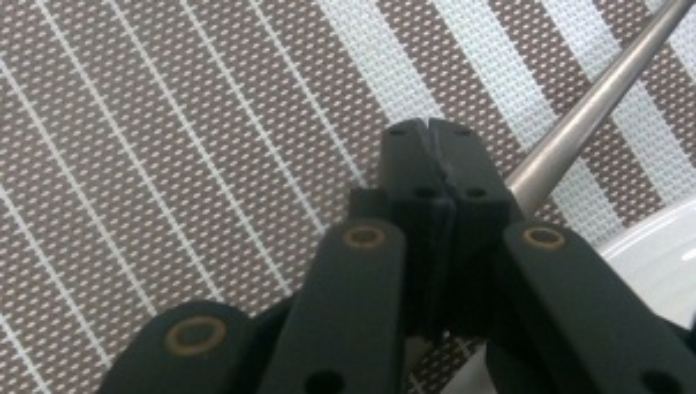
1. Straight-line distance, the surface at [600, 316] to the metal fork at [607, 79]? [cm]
7.2 centimeters or so.
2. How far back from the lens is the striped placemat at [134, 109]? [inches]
4.3 inches or so.
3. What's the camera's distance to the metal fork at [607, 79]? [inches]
Approximately 4.4 inches.
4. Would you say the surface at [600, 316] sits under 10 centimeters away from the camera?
Yep.
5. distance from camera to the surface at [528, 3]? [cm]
Its depth is about 11.4 centimeters.
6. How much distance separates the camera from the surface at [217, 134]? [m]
Close to 0.110 meters.
